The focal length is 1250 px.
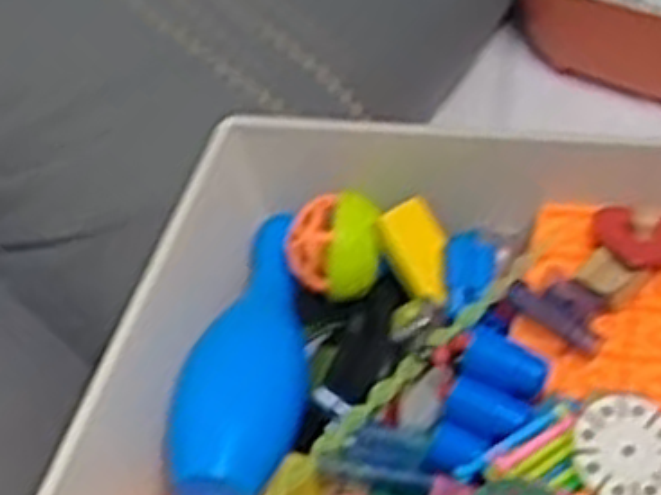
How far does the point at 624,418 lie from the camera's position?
57.5 cm

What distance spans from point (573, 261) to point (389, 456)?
0.497ft

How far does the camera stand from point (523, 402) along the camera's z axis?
594 millimetres

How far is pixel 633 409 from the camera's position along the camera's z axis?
577mm

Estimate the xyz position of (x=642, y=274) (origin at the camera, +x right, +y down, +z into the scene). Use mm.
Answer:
(160, 14, 632)

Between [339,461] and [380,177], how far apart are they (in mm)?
185

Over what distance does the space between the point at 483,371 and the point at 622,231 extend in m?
0.121

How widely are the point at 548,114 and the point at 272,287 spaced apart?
35.2 cm

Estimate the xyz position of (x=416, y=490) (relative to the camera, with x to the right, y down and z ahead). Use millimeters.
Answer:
(42, 118, 608)

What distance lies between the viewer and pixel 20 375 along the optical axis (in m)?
0.813

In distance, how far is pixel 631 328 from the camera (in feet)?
2.086

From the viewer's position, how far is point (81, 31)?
2.637ft

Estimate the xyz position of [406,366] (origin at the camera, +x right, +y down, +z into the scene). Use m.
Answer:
(0.039, 0.060, 0.636)

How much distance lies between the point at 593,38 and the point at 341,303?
1.070ft

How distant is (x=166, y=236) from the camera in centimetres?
69.1

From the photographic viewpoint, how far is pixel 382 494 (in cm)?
61.3

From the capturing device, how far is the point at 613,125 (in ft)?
3.121
